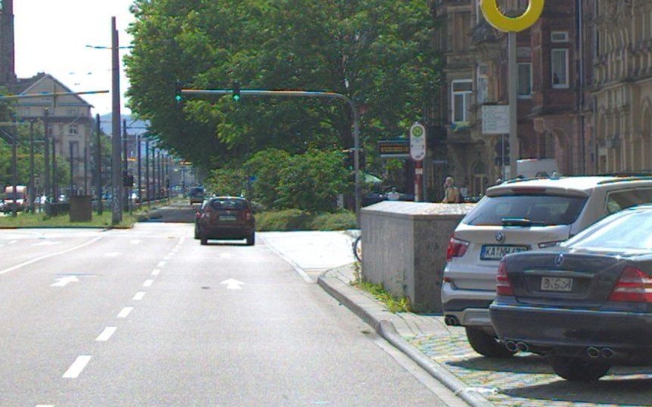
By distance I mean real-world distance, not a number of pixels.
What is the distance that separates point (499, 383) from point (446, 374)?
1.42 m

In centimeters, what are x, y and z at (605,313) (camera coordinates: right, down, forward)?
(207, 81, 1937)

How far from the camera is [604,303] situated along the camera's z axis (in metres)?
19.4

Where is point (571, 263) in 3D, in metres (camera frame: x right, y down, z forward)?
(1.85, 0.45, 19.65)

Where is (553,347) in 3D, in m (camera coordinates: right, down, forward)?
(1.72, 1.08, 19.76)

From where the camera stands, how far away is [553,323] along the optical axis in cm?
1967

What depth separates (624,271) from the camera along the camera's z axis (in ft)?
63.2

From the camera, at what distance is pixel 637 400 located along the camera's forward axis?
1898 centimetres

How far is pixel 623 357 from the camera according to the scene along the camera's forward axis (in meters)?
19.3

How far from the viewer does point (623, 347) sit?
1935 centimetres

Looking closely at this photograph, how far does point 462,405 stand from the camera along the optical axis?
1878 cm

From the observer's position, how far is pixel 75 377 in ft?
70.0

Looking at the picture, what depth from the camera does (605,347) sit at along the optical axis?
1940cm
